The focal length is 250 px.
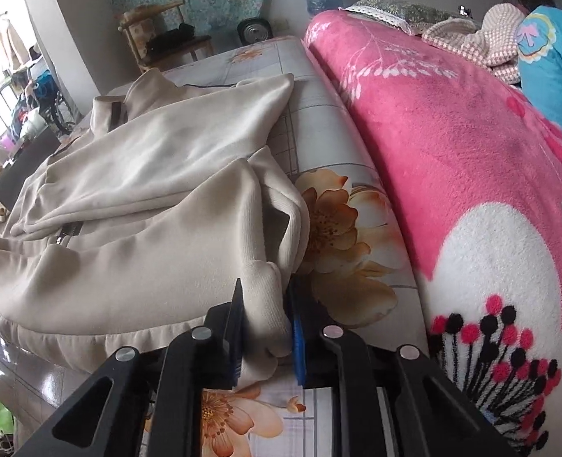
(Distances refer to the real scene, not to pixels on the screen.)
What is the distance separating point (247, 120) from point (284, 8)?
1820 millimetres

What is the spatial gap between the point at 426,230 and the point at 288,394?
0.403ft

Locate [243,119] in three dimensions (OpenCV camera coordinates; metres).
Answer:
(-0.036, -0.108, 0.233)

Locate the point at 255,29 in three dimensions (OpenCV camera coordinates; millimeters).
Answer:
(-147, -1341, 1314)

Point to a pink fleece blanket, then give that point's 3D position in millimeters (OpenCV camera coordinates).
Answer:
(473, 166), at (137, -42, 136)

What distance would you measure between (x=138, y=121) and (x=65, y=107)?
2079 millimetres

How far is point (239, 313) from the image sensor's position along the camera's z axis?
91 mm

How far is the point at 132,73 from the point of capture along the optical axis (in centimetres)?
145.0

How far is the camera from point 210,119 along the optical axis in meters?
0.252

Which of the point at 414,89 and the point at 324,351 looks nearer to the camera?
the point at 324,351

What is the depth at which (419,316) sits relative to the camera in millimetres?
115

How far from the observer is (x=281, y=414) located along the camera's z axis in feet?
0.320

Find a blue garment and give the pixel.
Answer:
(556, 75)

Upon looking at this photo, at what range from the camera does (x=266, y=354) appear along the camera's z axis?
0.094 m

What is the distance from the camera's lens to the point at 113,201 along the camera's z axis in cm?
19.6

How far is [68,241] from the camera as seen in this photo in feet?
0.618

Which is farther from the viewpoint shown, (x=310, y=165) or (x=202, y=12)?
(x=202, y=12)

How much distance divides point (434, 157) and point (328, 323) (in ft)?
0.477

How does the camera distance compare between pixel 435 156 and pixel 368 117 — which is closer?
pixel 435 156
